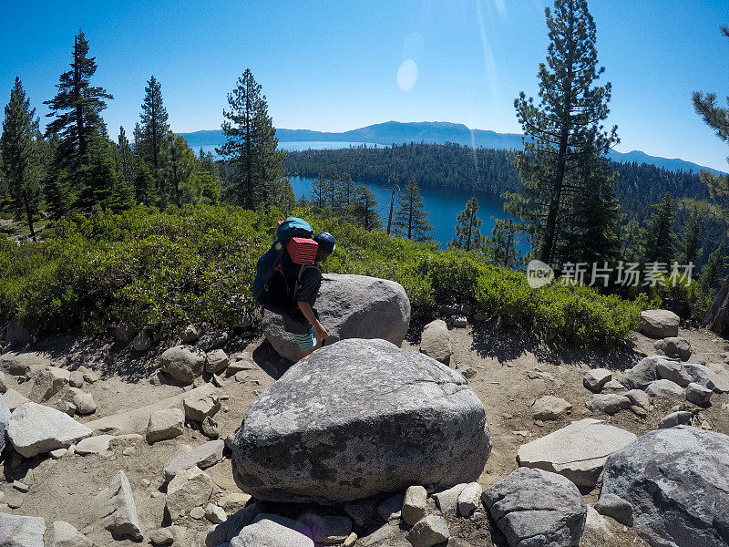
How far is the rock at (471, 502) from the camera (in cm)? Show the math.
Endpoints: (471, 482), (467, 517)
True size ~ 27.6 cm
Size in the image = sqrt((471 - 467)**2 + (517 - 482)**2) = 35 px
Focal length ~ 420 px
Distance from the camera = focal length * true size / size in the image = 420 * 27.6 / 35 = 331.2 cm
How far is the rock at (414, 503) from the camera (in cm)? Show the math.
Endpoints: (414, 485), (413, 525)
True size ~ 31.0 cm
Size in the image = sqrt((414 - 413)**2 + (525 - 485)**2) = 40 px
Distance from the camera = focal length * true size / size in the image = 420 * 31.0 / 40 = 325.5 cm
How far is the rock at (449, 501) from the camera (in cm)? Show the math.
Endpoints: (432, 498), (467, 484)
True size ~ 30.2 cm
Size in the image = sqrt((467 - 432)**2 + (498 - 484)**2) = 38 px
Distance from the camera = focal length * true size / size in the image = 420 * 30.2 / 38 = 333.8 cm
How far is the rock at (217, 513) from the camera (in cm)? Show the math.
Endpoints: (204, 513), (227, 513)
True size ~ 19.7 cm
Size in the image = 227 - 204 = 23 px
Distance from the camera = focal length * true size / size in the image = 420 * 19.7 / 23 = 359.7 cm
